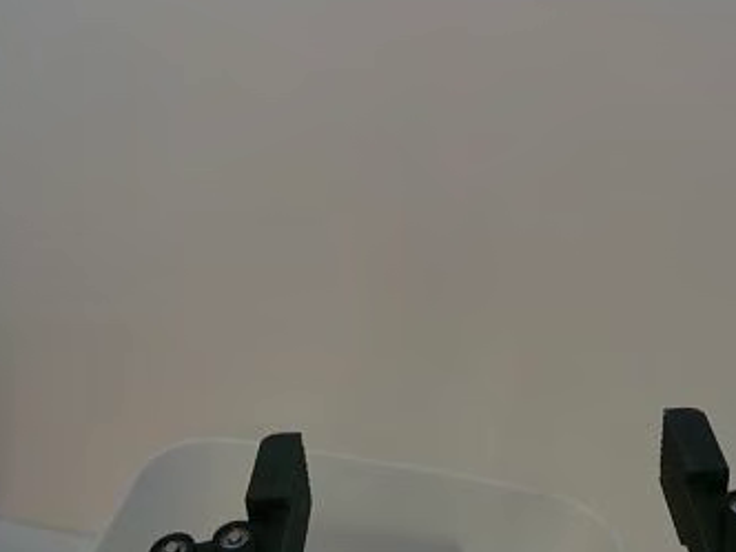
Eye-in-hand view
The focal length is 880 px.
<question>Give me the range from the camera to the surface at [240, 335]. Give it in cm.</question>
<answer>42.4 cm.</answer>
<question>Give me the range from the camera to the white box @ [404, 524]. Give it in cm.</question>
<answer>39.3 cm.</answer>
<question>Give me the range from the camera to the surface at [213, 448]. Give it in cm.</question>
<answer>38.1 cm.</answer>
<question>Give me the range from the camera to the surface at [96, 309]. Give it in cm.</question>
<answer>42.9 cm.</answer>
<question>Give me the range from the camera to the surface at [464, 433]. Give it in cm.</question>
<answer>42.8 cm.</answer>
<question>Give me the range from the camera to the surface at [220, 508]. Give it in cm.</question>
<answer>39.1 cm.</answer>
<question>Estimate depth: the surface at [646, 5]. Give it in cm.</question>
<answer>32.7 cm.</answer>
